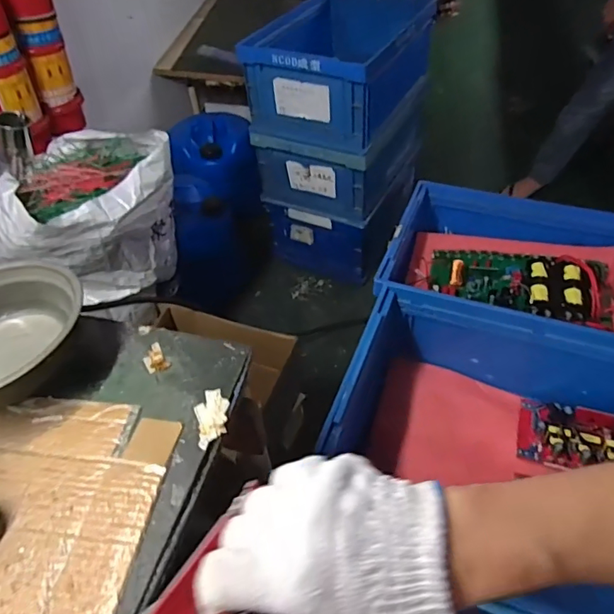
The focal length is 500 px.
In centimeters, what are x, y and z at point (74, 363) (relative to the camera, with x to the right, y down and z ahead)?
(-25.4, 6.0, 57.0)

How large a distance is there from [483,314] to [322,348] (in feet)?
2.418

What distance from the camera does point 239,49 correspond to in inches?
49.20

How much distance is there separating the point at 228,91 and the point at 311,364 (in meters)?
1.079

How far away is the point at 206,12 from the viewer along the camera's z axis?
191.1cm

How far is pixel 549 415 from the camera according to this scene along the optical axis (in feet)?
2.960

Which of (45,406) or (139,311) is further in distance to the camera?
(139,311)

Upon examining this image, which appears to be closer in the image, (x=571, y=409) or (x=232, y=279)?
(x=571, y=409)

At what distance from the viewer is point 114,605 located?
41.5 cm

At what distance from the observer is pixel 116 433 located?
507mm

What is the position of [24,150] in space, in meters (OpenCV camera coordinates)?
(-0.581, -0.325, 1.042)

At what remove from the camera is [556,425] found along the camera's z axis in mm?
868

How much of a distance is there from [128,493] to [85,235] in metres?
0.584

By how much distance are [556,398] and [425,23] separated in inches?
41.77

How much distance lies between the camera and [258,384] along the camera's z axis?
1.084 m

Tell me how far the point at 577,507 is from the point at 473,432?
0.650 metres

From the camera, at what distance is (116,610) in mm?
412

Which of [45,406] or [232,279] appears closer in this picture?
[45,406]

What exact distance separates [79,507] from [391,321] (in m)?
0.583

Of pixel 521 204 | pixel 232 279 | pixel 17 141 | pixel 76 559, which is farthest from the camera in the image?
pixel 232 279

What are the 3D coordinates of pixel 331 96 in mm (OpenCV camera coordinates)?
(61, -526, 1215)

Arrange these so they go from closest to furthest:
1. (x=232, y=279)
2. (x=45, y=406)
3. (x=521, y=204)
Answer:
(x=45, y=406), (x=521, y=204), (x=232, y=279)

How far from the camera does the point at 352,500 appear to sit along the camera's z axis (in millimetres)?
263
